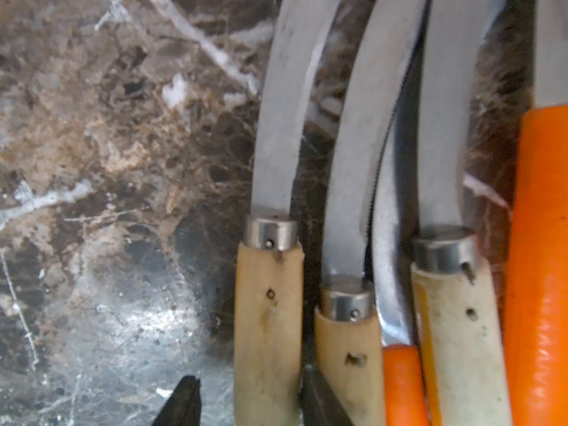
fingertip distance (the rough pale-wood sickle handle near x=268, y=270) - 4 cm
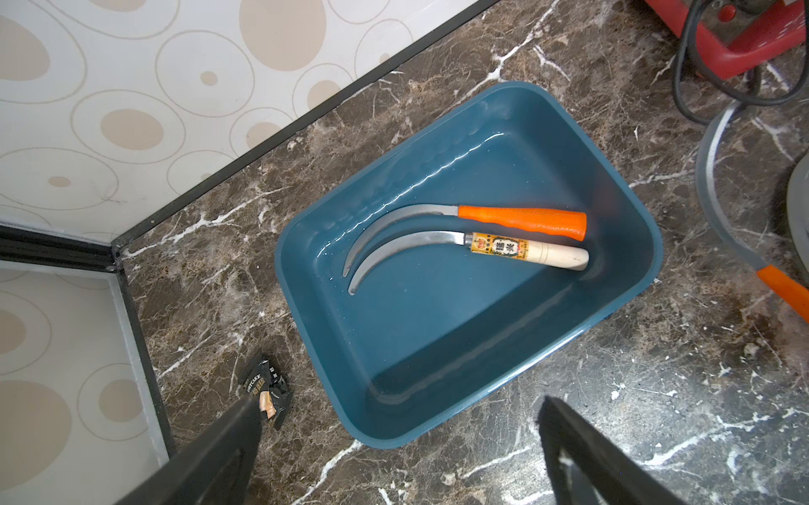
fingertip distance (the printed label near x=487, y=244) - 26 cm
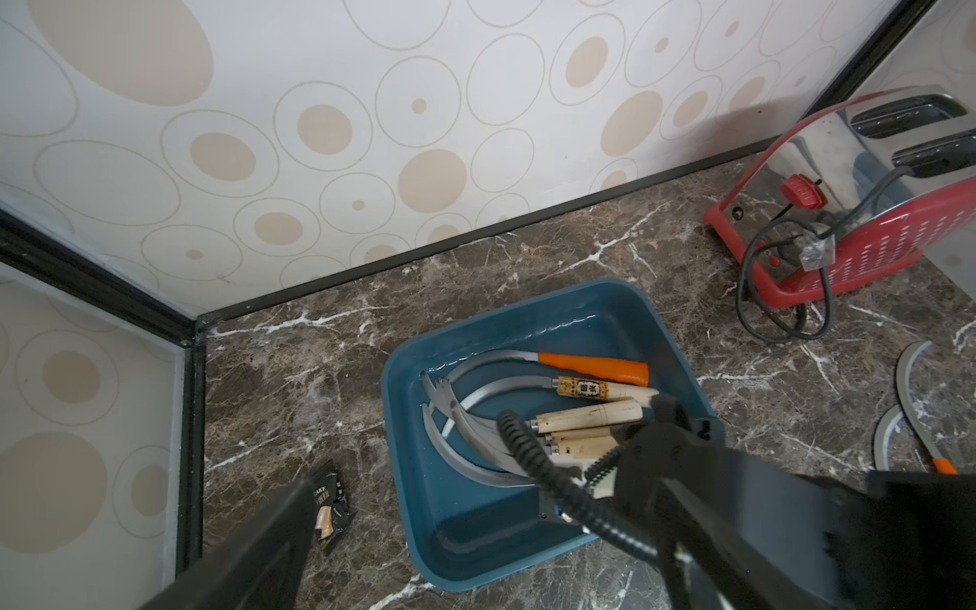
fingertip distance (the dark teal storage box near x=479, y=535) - 35 cm
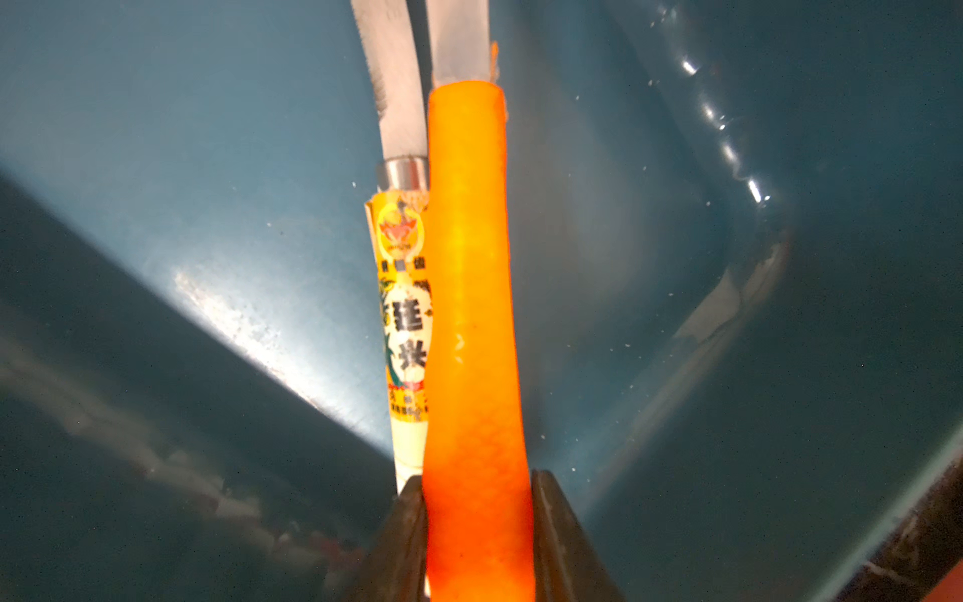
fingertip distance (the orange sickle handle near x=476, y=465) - 2 cm
